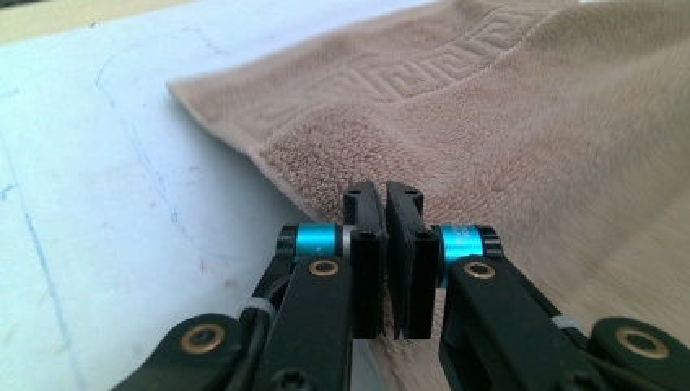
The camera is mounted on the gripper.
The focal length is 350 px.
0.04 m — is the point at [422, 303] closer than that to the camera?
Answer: no
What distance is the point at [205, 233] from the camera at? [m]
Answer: The point at [205, 233] has a depth from the camera of 0.163 m.
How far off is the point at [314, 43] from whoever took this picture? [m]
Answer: In this image, the depth of the point at [314, 43] is roughly 0.238 m.
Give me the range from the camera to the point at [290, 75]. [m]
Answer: The depth of the point at [290, 75] is 0.220 m.
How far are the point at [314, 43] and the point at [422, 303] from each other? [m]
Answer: The direct distance between the point at [314, 43] and the point at [422, 303] works out to 0.205 m.
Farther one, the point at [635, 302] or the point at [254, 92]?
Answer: For the point at [635, 302] versus the point at [254, 92], the deeper object is the point at [254, 92].
